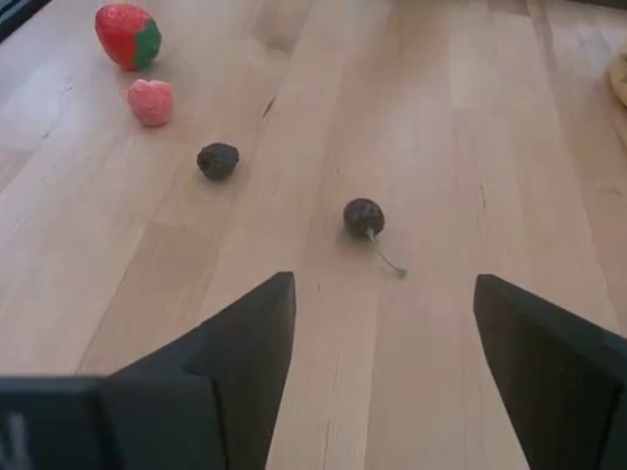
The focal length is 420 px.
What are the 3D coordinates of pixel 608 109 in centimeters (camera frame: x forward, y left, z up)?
(35.4, -26.3, 11.3)

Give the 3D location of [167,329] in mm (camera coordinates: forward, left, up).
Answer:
(223, 74, -49)

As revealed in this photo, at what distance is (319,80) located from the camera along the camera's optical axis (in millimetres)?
356

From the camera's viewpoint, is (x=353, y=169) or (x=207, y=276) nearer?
(x=207, y=276)

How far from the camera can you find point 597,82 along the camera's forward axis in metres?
0.377

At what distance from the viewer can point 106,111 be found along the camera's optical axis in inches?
12.60

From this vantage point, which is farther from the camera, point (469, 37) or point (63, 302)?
point (469, 37)

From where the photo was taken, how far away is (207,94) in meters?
0.337

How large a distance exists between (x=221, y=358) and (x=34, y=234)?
0.786 ft

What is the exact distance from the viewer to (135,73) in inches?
13.70

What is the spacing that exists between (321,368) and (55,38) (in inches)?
14.23

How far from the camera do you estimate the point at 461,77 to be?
1.213 feet

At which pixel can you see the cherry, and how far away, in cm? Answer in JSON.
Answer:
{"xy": [362, 216], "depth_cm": 24.8}

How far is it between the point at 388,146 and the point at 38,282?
9.27 inches

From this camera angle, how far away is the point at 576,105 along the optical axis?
35.5cm

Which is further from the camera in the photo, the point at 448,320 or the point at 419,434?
the point at 448,320

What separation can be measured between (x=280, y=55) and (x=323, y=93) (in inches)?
2.53

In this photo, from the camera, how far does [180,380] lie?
0.057 m
